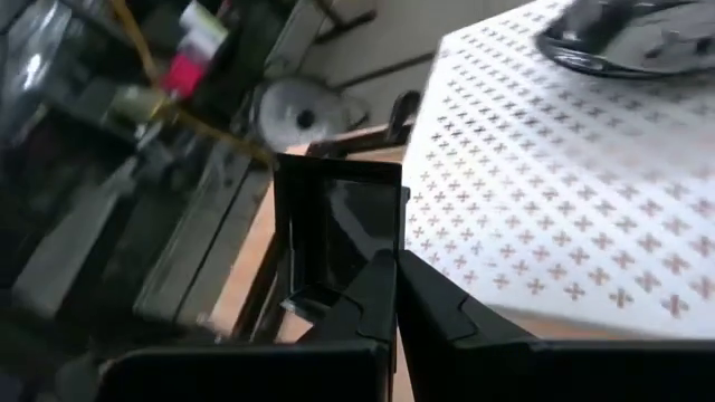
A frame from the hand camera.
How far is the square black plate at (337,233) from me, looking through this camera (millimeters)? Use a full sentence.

The range from the camera to the square black plate at (337,233) is 125 mm.

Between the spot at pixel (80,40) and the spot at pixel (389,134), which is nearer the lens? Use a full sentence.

When the spot at pixel (389,134) and the spot at pixel (80,40) are compared by distance to the camera, the closer is the spot at pixel (389,134).

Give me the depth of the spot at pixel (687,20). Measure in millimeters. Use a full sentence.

In this image, the depth of the spot at pixel (687,20) is roughly 150 mm.

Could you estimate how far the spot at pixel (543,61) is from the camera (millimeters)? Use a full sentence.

Looking through the camera, the spot at pixel (543,61) is about 221 mm away.

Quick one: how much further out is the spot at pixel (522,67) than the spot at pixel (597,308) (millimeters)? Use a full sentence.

Along the optical axis, the spot at pixel (522,67) is offset behind the spot at pixel (597,308) by 87 mm.

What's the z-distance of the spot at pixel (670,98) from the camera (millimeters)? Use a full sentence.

Along the camera's viewing axis, the spot at pixel (670,98) is 164 mm out.

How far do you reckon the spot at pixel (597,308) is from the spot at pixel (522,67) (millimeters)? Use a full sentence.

A string stretched from the spot at pixel (597,308) to the spot at pixel (522,67) would measure 155 mm.

